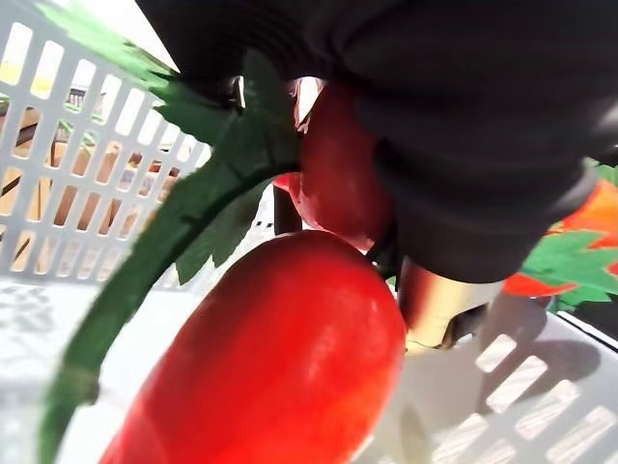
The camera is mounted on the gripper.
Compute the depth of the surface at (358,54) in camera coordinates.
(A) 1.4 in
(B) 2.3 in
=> B
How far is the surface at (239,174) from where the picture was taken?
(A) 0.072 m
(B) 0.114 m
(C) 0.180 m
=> B
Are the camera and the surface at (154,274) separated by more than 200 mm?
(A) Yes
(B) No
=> B
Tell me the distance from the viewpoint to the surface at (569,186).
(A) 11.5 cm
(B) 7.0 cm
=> B
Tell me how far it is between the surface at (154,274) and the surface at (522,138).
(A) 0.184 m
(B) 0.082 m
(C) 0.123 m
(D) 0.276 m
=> C
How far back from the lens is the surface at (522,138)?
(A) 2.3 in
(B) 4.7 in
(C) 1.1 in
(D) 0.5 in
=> A
